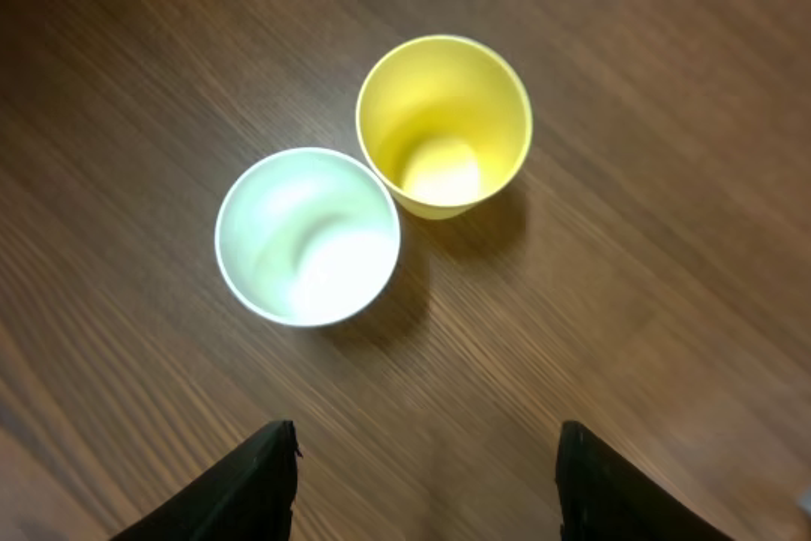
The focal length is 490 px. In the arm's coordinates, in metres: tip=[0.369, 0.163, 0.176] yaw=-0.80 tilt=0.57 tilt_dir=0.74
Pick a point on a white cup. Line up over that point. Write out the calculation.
White cup: pixel (310, 238)
Going straight down, the gripper lands at: (421, 366)
Offset right in the picture ≈ -0.067 m
Offset up in the picture ≈ 0.075 m
Picture right, in the arm's axes = (cos(yaw), sin(yaw)) = (cos(-0.80), sin(-0.80)) = (0.697, -0.717)
Picture up, in the arm's axes = (-sin(yaw), cos(yaw)) = (0.717, 0.697)
Move = offset right × picture right + offset up × picture up = -0.067 × (0.697, -0.717) + 0.075 × (0.717, 0.697) = (0.007, 0.100) m
Target = tip + move = (0.369, 0.163) + (0.007, 0.100) = (0.376, 0.263) m
Distance to move = √(0.007² + 0.100²) = 0.100 m
Already lined up (within 0.02 m)? 0.100 ≥ 0.02, so no
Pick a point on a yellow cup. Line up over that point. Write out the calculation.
Yellow cup: pixel (445, 128)
Going straight down, the gripper lands at: (421, 366)
Offset right in the picture ≈ 0.013 m
Offset up in the picture ≈ 0.138 m
Picture right, in the arm's axes = (cos(yaw), sin(yaw)) = (cos(-0.80), sin(-0.80)) = (0.697, -0.717)
Picture up, in the arm's axes = (-sin(yaw), cos(yaw)) = (0.717, 0.697)
Move = offset right × picture right + offset up × picture up = 0.013 × (0.697, -0.717) + 0.138 × (0.717, 0.697) = (0.108, 0.087) m
Target = tip + move = (0.369, 0.163) + (0.108, 0.087) = (0.477, 0.250) m
Distance to move = √(0.108² + 0.087²) = 0.139 m
Already lined up (within 0.02 m)? 0.139 ≥ 0.02, so no
